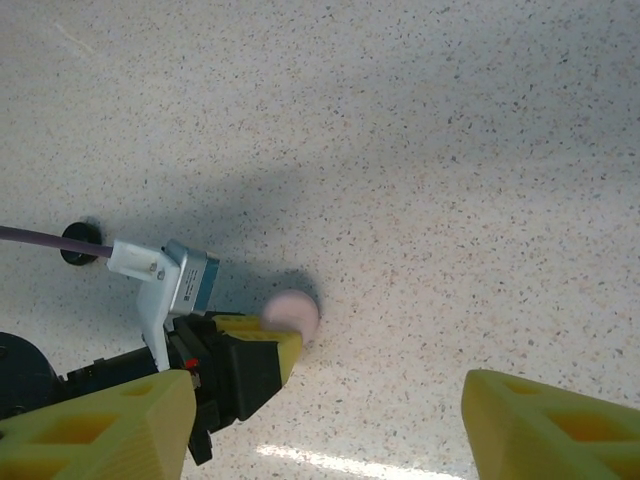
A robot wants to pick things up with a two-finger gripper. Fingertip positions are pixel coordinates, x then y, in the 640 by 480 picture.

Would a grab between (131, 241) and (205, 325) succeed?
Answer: Yes

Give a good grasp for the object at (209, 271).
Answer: [[183, 377], [193, 230]]

